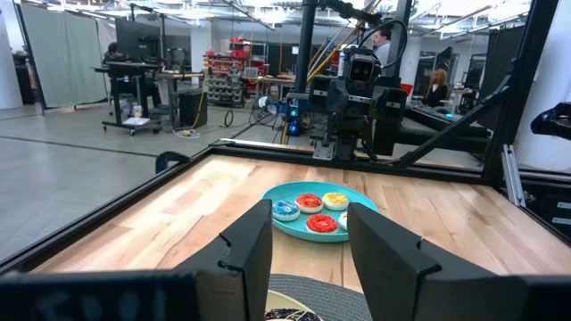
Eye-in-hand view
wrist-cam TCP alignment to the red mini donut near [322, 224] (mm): right: 39, down: 173
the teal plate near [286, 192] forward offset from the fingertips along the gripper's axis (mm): 378
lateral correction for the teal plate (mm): left: 14
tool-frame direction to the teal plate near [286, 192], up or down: down
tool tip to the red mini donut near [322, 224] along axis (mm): 272
